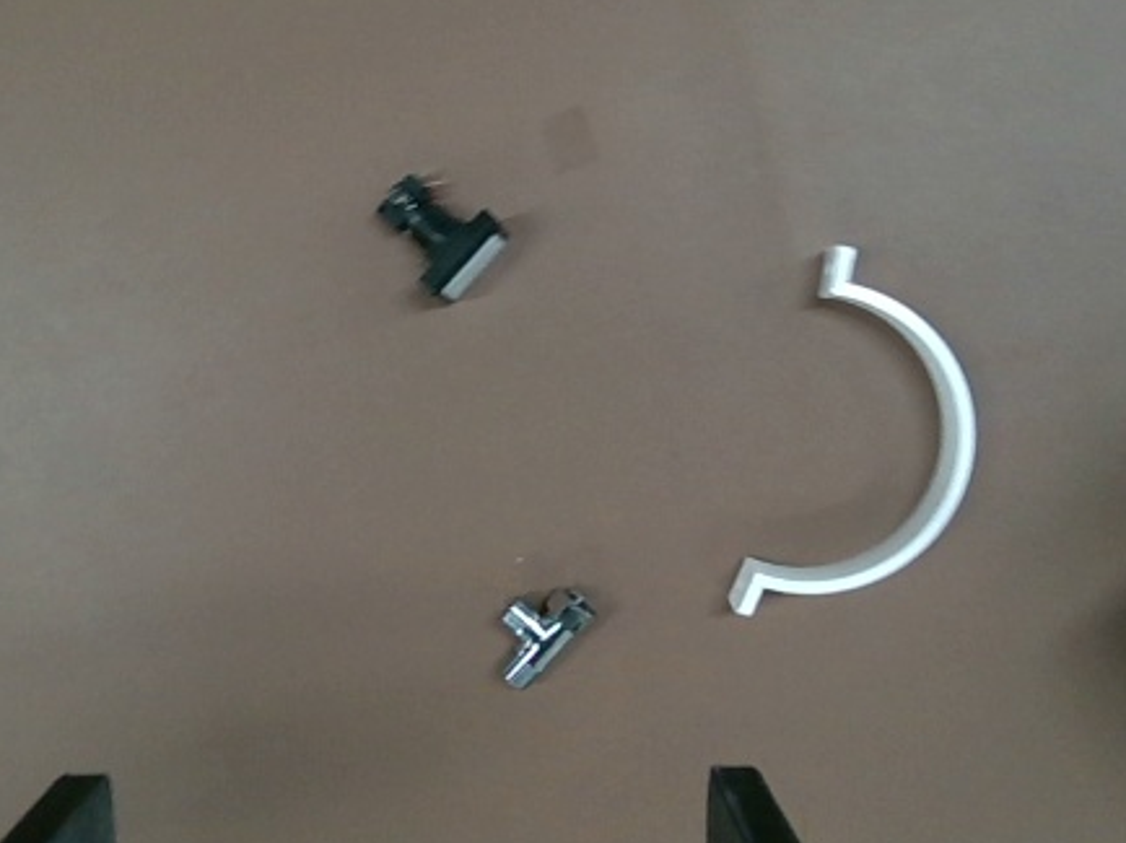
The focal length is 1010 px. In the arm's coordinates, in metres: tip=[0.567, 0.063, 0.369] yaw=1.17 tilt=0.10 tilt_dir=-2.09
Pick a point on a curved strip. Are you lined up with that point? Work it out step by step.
Curved strip: at (883, 558)
Going straight down, the gripper lands at: (530, 474)
Error right in the image ≈ 0.181 m
Error up in the image ≈ -0.043 m
Image right, in the arm's axes = (cos(yaw), sin(yaw)) = (cos(1.17), sin(1.17)) = (0.390, 0.921)
Image up, in the arm's axes = (-sin(yaw), cos(yaw)) = (-0.921, 0.390)
Move = error right × image right + error up × image up = 0.181 × (0.390, 0.921) + (-0.043) × (-0.921, 0.390) = (0.110, 0.150) m
Target = tip + move = (0.567, 0.063) + (0.110, 0.150) = (0.677, 0.213) m
Distance to move = √(0.110² + 0.150²) = 0.186 m
Lined up (within 0.02 m)? 0.186 ≥ 0.02, so no
